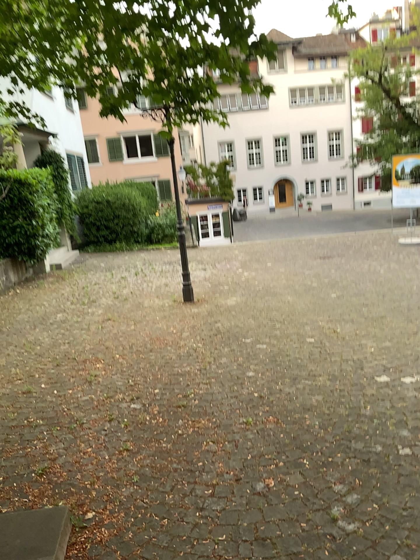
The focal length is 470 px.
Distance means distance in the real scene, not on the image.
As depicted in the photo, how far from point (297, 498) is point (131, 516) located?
2.76ft

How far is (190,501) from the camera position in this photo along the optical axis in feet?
7.94

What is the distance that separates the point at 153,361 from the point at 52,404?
1137 mm

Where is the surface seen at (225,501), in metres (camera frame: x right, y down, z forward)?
(0.07, 1.14, 2.39)

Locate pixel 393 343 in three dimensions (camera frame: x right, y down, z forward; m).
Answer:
(1.79, 0.64, 4.55)

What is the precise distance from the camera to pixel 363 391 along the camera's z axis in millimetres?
3521

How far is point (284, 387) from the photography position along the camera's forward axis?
12.3ft

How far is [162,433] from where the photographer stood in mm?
3166

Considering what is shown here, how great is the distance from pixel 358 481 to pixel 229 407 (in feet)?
4.02

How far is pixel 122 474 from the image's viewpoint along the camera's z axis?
8.90ft

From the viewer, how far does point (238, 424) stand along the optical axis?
10.5 ft

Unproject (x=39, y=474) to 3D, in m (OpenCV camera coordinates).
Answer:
(-1.03, 1.18, 2.81)

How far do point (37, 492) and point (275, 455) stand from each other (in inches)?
54.5

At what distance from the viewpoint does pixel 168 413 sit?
3.46 m

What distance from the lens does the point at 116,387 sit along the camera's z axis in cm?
406

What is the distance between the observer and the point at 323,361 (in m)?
4.26
